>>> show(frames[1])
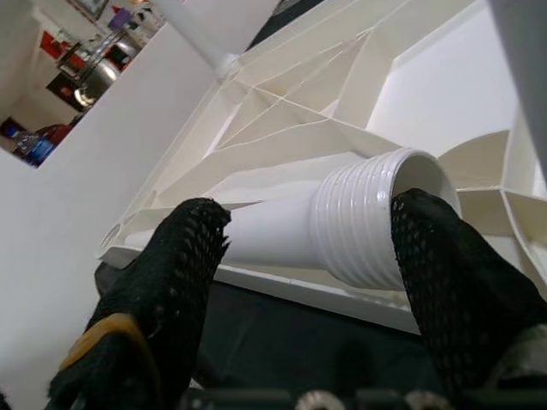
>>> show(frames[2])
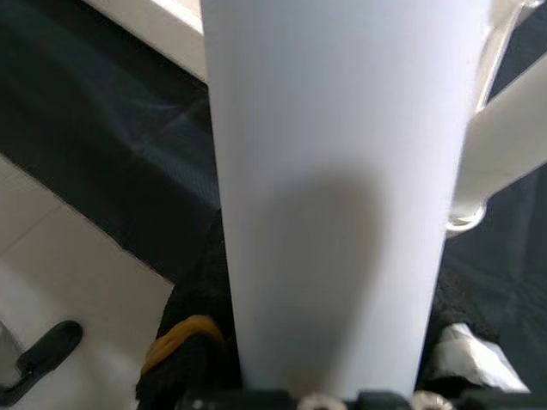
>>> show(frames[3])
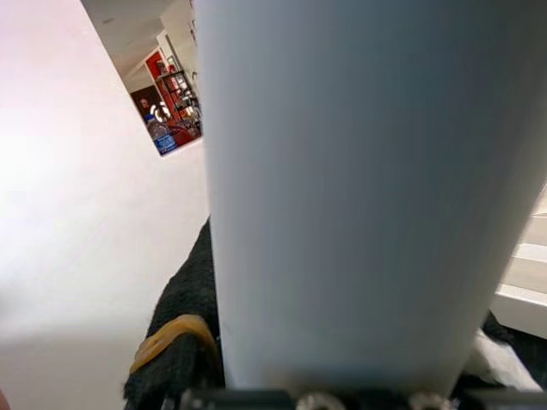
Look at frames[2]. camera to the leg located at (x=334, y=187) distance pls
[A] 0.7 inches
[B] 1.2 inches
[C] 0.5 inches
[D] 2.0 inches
D

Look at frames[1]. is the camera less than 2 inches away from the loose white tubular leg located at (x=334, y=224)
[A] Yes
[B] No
B

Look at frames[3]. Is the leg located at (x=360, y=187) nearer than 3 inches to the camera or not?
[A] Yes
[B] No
A

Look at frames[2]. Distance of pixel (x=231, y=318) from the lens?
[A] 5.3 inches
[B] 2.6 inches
B

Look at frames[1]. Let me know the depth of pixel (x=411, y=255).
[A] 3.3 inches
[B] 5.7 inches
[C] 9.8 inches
A

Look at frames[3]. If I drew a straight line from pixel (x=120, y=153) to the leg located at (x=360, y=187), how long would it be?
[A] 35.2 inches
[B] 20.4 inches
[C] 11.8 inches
A

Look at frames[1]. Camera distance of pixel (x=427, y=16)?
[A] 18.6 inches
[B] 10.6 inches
B

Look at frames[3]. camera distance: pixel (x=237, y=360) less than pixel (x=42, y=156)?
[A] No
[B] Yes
B

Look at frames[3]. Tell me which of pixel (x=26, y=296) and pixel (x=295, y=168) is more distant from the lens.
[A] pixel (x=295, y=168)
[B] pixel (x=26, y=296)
B

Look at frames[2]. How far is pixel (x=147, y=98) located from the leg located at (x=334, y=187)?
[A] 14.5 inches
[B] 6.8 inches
B

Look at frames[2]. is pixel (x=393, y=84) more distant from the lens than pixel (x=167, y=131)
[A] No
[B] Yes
A

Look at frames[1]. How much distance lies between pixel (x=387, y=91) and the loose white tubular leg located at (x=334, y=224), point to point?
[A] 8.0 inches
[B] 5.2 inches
A

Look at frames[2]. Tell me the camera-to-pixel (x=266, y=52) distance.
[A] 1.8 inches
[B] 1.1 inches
A

